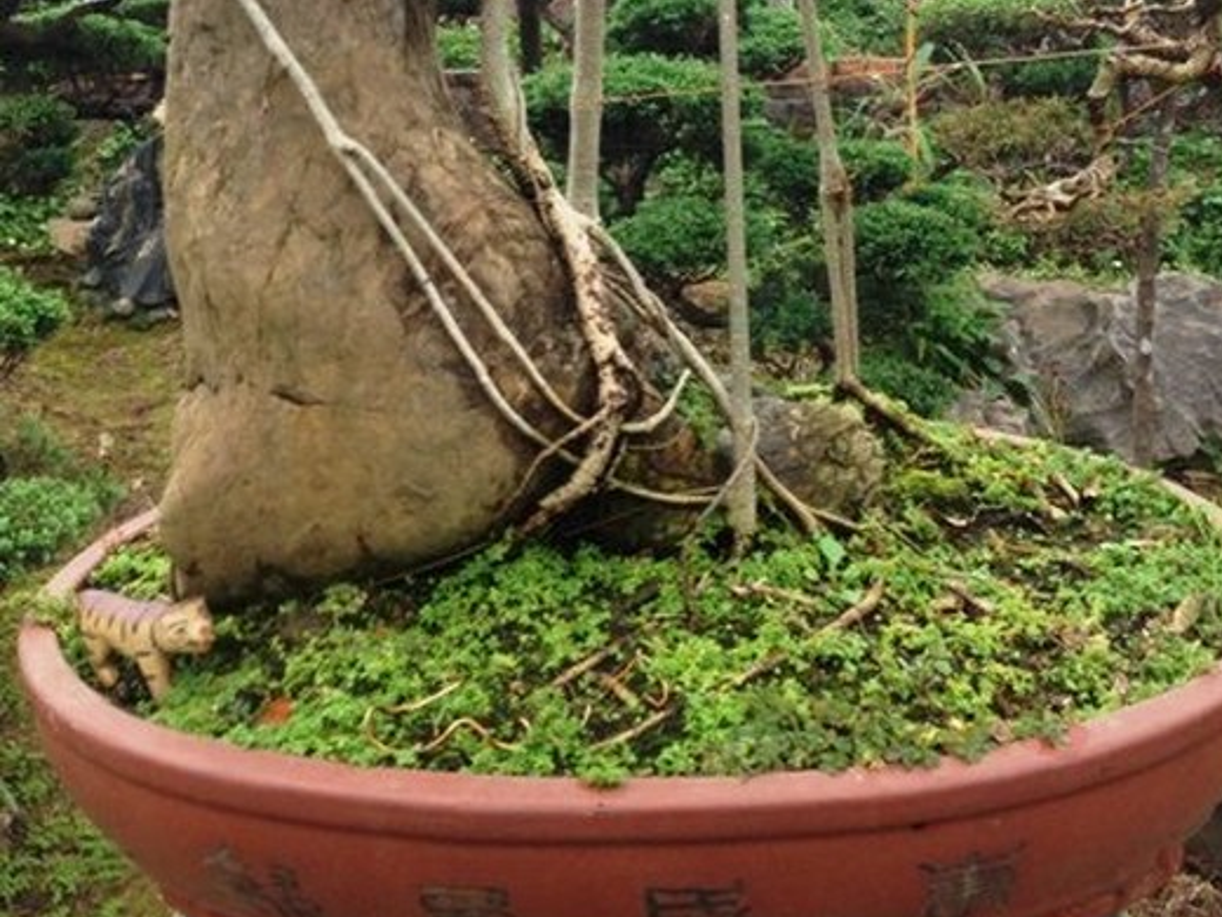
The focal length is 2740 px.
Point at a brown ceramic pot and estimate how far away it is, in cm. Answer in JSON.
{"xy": [659, 835], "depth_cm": 167.8}
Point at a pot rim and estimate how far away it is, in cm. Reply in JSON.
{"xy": [640, 798], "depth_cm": 168.4}
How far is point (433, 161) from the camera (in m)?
2.07
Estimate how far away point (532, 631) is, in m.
1.91
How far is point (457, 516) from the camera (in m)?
1.98
